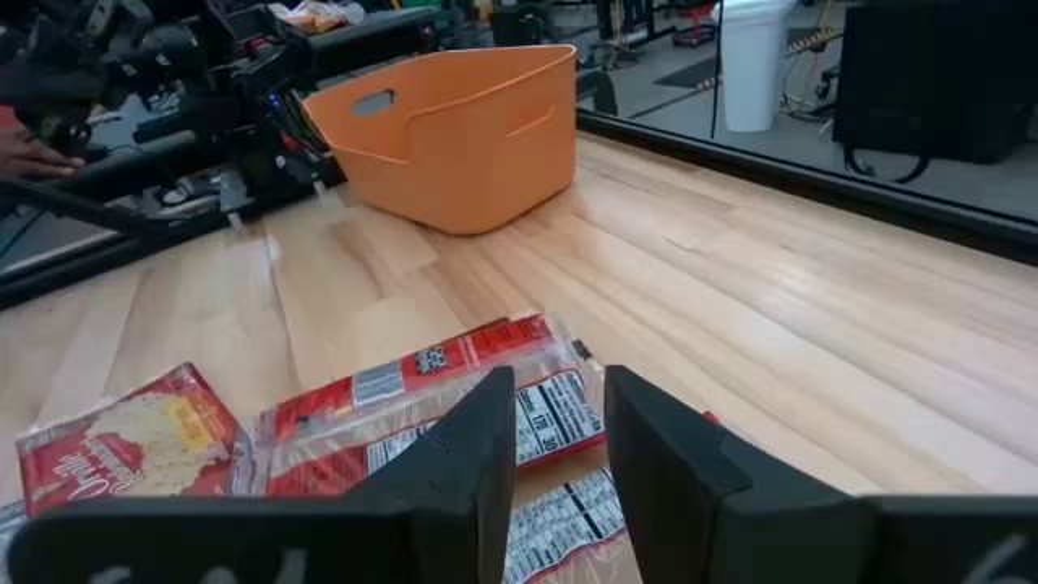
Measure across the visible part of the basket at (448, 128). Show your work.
Real size ≈ 24.9 cm
Opposite edges: (332, 149), (575, 135)
Apparent size = sqrt((575 - 332)^2 + (149 - 135)^2) = 243 px
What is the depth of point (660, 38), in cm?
430.2
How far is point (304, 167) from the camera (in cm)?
66.9
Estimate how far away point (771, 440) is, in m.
0.236
